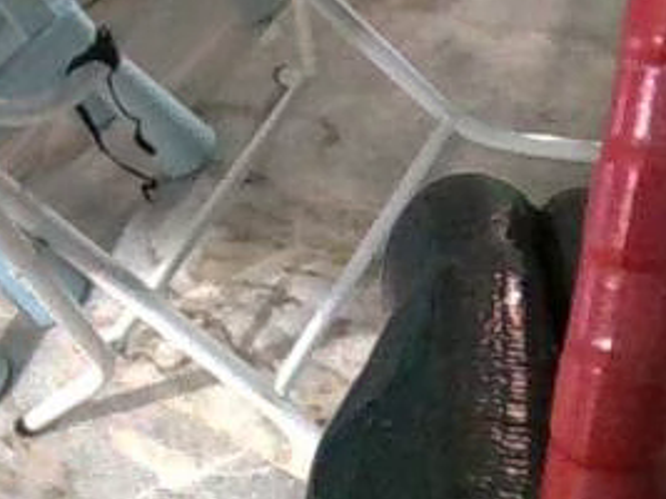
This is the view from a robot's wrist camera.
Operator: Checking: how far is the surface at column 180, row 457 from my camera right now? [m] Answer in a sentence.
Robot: The depth of the surface at column 180, row 457 is 1.135 m.
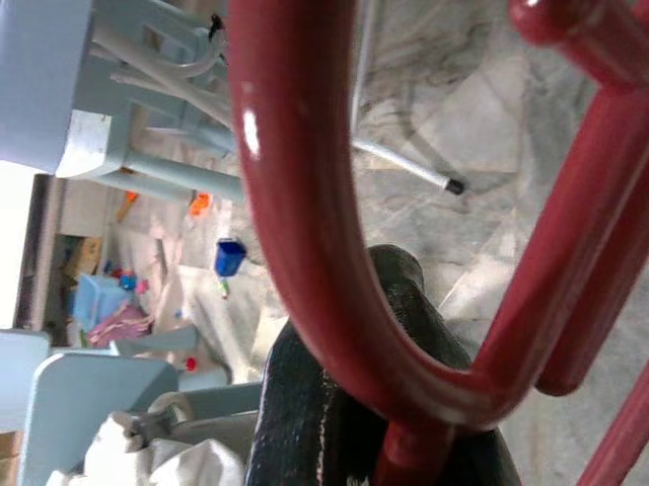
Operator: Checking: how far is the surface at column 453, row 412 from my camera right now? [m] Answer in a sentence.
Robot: The depth of the surface at column 453, row 412 is 0.068 m.
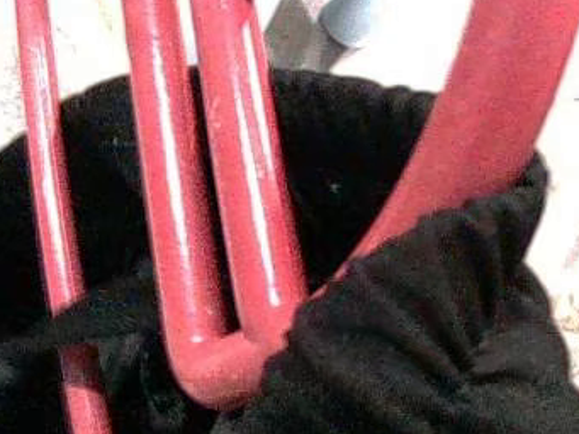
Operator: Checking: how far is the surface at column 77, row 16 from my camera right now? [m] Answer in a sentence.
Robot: The depth of the surface at column 77, row 16 is 0.875 m.
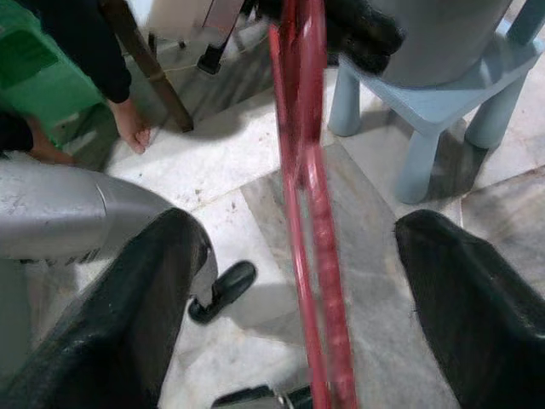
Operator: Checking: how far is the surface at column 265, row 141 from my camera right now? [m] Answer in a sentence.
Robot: The depth of the surface at column 265, row 141 is 1.025 m.
